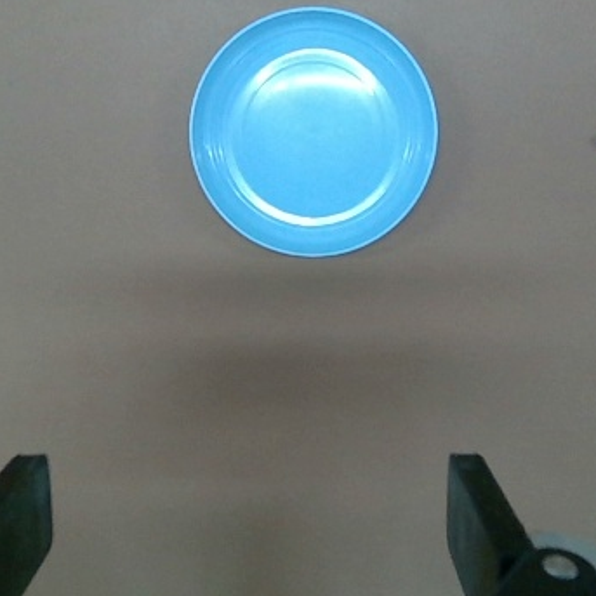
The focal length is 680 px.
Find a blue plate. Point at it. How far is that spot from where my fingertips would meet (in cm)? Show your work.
Where the fingertips would meet: at (251, 469), depth ≈ 16.4 cm
Blue plate: at (313, 131), depth ≈ 55.3 cm
Ahead = object depth - fingertip depth = 55.3 - 16.4 = 38.9 cm
Right of the fingertips ≈ 2.7 cm
Down from the fingertips ≈ -13.0 cm
Total distance = sqrt(ahead^2 + right^2 + down^2) = sqrt(38.9^2 + 2.7^2 + (-13.0)^2) = 41.1 cm
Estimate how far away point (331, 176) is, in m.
0.56
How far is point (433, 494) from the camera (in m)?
0.60
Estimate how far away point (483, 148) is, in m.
0.56
